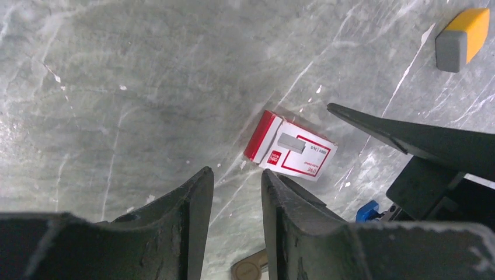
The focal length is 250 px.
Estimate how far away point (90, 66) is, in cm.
11.6
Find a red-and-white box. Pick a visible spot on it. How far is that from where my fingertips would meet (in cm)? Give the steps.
Where the fingertips would meet: at (236, 171), depth ~ 14.9 cm
Red-and-white box: at (288, 149), depth ~ 18.2 cm
Ahead = object depth - fingertip depth = 18.2 - 14.9 = 3.3 cm
Right of the fingertips ~ 3.6 cm
Down from the fingertips ~ -1.2 cm
Total distance = sqrt(ahead**2 + right**2 + down**2) = sqrt(3.3**2 + 3.6**2 + (-1.2)**2) = 5.0 cm
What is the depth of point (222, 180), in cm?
18.3
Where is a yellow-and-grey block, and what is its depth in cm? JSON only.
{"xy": [459, 41], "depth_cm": 23.1}
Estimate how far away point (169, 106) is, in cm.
14.2
